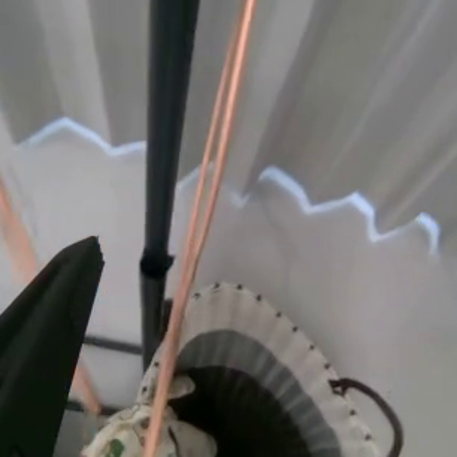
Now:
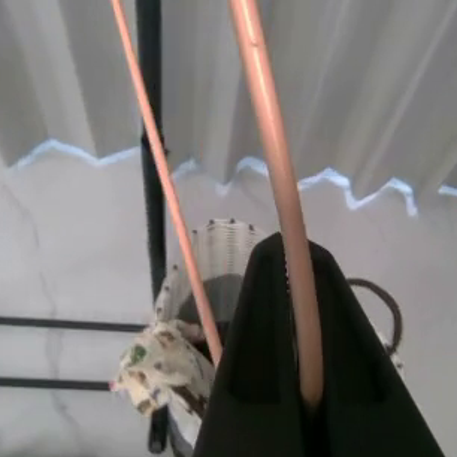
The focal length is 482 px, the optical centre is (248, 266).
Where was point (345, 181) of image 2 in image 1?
[371, 210]
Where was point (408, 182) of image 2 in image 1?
[437, 220]
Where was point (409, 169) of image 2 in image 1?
[443, 211]
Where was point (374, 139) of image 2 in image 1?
[411, 178]
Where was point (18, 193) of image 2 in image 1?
[22, 176]
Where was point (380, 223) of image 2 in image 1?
[400, 262]
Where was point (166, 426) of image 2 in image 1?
out of view
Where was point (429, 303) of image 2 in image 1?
[435, 359]
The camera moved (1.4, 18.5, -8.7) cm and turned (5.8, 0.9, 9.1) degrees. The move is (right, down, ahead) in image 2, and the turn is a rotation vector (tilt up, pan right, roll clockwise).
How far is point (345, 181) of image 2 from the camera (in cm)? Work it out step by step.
Same point in image 1: (371, 210)
Lens distortion: small
With the camera's turn undone = (371, 210) rotated by (-5.8, -0.9, -9.1) degrees = (356, 241)
Disparity in y = 241 - 181 = 60 px
Pixels from centre = 241 - 266 = -25 px
Depth = (focal length * move down - pixels from centre * move ahead) / disparity = (482 * 18.5 - (-25) * (-8.7)) / 60 = (8917 - 217.5) / 60 = 8699.5 / 60 = 145.0 cm
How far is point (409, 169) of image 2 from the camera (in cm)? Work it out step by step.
Same point in image 1: (443, 211)
Lens distortion: small
With the camera's turn undone = (443, 211) rotated by (-5.8, -0.9, -9.1) degrees = (425, 231)
Disparity in y = 231 - 169 = 62 px
Pixels from centre = 231 - 266 = -35 px
Depth = (focal length * move down - pixels from centre * move ahead) / disparity = (482 * 18.5 - (-35) * (-8.7)) / 62 = (8917 - 304.5) / 62 = 8612.5 / 62 = 138.9 cm
